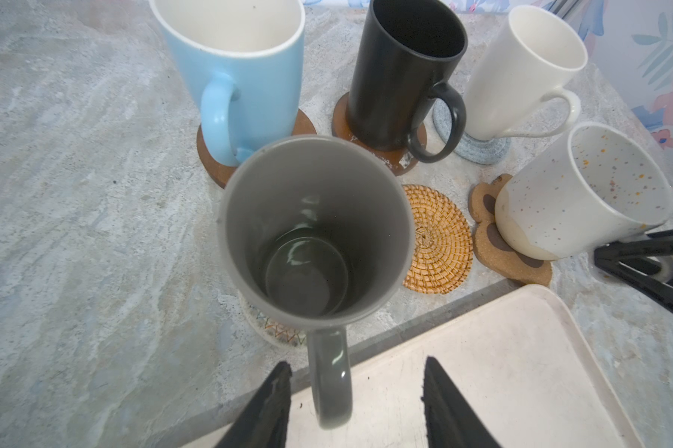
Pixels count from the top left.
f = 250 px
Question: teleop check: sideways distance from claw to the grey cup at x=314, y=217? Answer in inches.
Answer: 1.0 inches to the left

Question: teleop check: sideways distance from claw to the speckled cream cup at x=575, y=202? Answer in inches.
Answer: 6.6 inches to the right

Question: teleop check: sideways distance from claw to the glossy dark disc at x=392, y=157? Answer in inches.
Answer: 1.7 inches to the right

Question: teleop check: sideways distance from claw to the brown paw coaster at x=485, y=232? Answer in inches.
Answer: 5.6 inches to the right

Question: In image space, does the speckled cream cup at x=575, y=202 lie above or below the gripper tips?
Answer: above

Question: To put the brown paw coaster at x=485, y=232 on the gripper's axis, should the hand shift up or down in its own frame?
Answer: down

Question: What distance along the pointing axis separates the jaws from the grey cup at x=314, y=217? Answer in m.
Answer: 0.106 metres

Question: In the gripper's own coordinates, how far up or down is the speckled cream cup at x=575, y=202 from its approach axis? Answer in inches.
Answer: 0.8 inches up

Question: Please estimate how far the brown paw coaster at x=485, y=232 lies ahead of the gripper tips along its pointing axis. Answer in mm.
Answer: 171 millimetres

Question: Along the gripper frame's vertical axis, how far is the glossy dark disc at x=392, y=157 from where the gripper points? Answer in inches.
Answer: 1.3 inches up

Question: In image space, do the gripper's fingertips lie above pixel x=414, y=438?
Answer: yes

